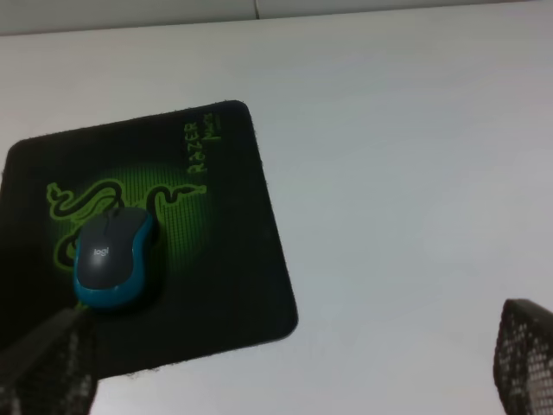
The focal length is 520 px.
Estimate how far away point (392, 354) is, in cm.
36.5
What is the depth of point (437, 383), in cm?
35.0
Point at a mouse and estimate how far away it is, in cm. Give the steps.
Position in the image: (114, 241)
Endpoints: (76, 252), (144, 261)
Span in the image = √((144 − 76)² + (261 − 252)²) = 69 px
Real span ≈ 5.3 cm
Depth = focal length × real span ÷ span in the image = 520 × 5.3 ÷ 69 = 39.9 cm
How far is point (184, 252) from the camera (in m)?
0.434
